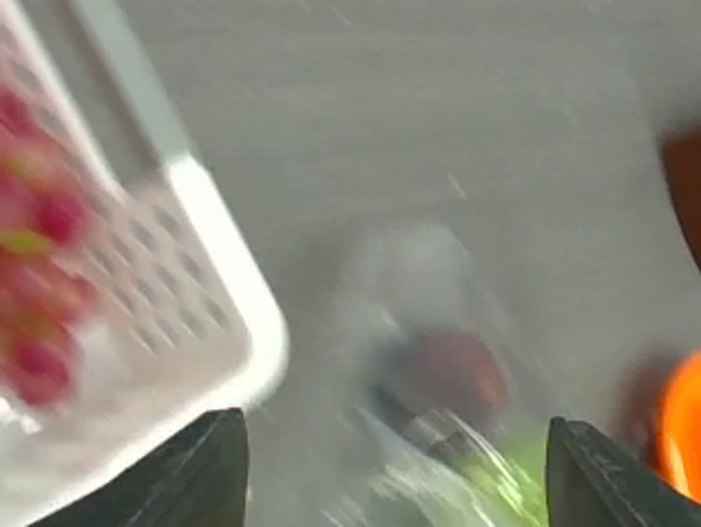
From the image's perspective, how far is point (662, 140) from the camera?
0.543 meters

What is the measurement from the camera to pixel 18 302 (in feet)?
0.945

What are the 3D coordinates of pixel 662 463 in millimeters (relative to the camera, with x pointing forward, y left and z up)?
(464, -157, -100)

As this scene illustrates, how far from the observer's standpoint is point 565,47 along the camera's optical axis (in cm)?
51.1

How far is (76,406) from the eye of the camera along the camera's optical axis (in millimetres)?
327

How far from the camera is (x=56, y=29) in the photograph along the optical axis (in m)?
0.278

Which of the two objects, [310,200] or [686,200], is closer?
[310,200]

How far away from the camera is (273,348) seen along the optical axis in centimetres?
27.8

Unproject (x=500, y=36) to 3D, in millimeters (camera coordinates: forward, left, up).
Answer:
(484, -77, 114)

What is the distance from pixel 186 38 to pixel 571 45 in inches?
8.97

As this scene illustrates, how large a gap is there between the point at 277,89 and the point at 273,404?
0.424 feet

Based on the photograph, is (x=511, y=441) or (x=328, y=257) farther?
(x=511, y=441)

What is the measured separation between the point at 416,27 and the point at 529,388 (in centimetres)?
17.8

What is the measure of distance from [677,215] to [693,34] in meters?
0.124

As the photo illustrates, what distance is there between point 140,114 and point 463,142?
216mm

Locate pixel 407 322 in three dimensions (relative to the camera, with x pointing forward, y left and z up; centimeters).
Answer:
(41.6, -2.6, -2.6)

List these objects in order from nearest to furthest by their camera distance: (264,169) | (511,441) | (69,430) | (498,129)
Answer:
(69,430) < (264,169) < (511,441) < (498,129)

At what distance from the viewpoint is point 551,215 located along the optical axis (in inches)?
18.93

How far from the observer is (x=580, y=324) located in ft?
1.567

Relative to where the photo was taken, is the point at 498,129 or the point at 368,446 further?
the point at 498,129

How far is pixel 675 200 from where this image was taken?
1.766 ft

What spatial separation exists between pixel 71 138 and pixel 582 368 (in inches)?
11.13

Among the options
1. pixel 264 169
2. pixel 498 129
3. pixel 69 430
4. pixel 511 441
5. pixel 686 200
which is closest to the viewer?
pixel 69 430
